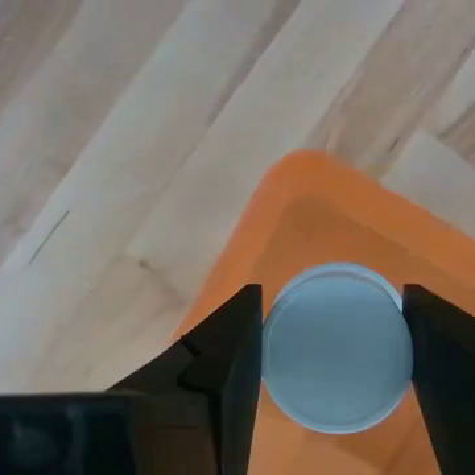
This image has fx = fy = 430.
Input: need width of the round cap located at x=337, y=341
(Unit: centimetres)
Output: 3.3
Input: distance camera the round cap located at x=337, y=341
(Unit: centimetres)
Output: 9.5
